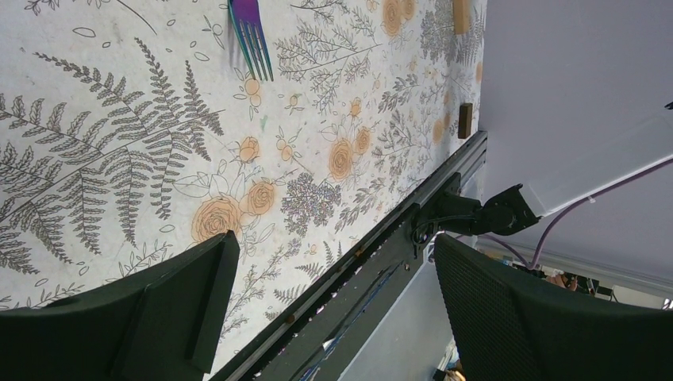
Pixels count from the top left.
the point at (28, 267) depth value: 15.6 cm
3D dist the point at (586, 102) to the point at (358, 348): 64.6 cm
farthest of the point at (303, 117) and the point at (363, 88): the point at (363, 88)
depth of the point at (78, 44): 15.5 cm
